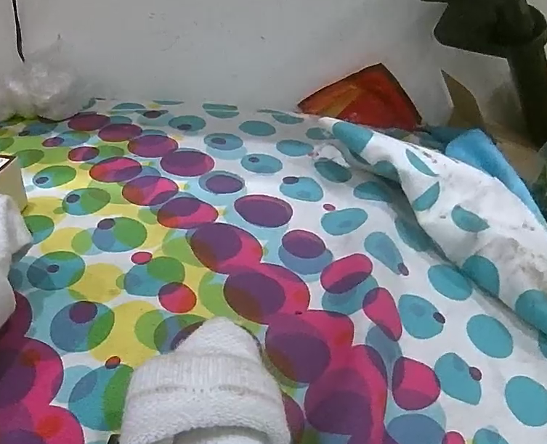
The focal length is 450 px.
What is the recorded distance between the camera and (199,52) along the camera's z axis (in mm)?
319

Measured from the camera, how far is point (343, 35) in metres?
0.354

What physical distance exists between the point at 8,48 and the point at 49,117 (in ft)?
0.229

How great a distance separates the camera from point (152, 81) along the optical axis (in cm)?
31.6

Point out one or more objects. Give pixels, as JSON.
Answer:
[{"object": "black clamp stand", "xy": [508, 24]}, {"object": "dotted tablecloth", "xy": [348, 249]}]

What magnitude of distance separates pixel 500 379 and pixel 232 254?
0.123 m

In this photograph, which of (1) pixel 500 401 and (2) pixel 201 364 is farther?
(1) pixel 500 401

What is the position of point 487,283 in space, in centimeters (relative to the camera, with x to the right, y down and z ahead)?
(10.3, 2.3, 19.6)

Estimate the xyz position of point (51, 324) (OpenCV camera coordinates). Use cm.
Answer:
(-8.0, 3.5, 14.5)

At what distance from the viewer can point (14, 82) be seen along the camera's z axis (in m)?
0.265

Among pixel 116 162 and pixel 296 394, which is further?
pixel 116 162

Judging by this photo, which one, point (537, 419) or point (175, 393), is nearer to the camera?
point (175, 393)

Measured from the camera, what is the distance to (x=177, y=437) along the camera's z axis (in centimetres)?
9.2

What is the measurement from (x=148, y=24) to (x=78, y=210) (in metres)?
0.163

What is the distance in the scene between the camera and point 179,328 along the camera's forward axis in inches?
5.99

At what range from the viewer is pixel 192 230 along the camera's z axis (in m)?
0.198

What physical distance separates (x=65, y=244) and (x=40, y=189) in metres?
0.053

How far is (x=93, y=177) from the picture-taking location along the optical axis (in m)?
0.227
